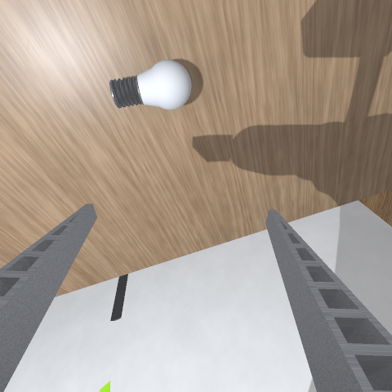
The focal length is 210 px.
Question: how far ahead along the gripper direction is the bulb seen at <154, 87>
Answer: 4.4 in.

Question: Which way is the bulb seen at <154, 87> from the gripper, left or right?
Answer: Left.

